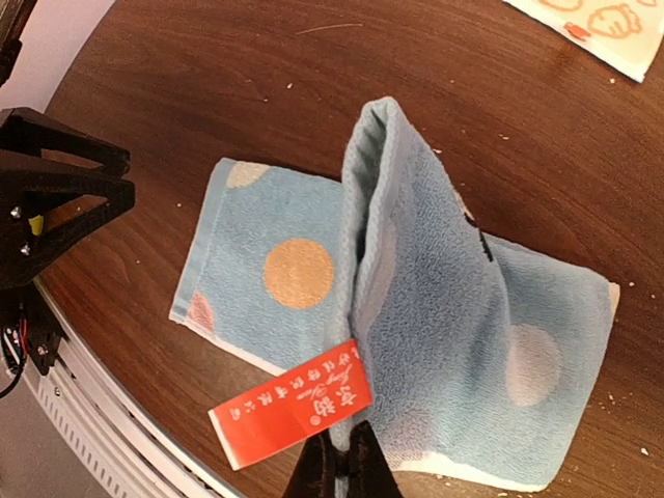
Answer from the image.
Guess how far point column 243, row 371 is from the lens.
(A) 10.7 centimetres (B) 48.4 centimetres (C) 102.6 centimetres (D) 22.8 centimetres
(D)
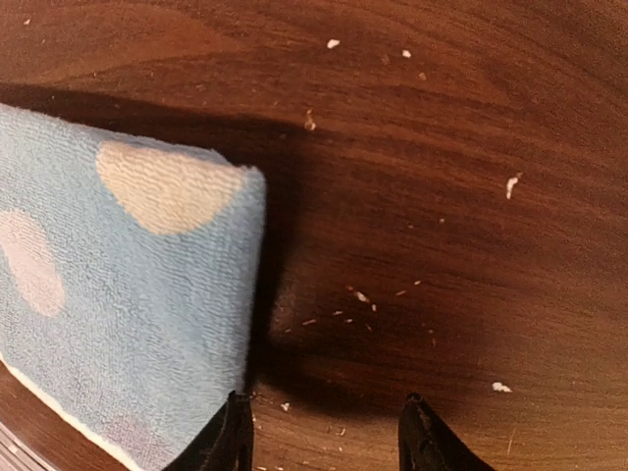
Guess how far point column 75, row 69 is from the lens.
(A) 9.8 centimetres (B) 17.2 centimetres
(A)
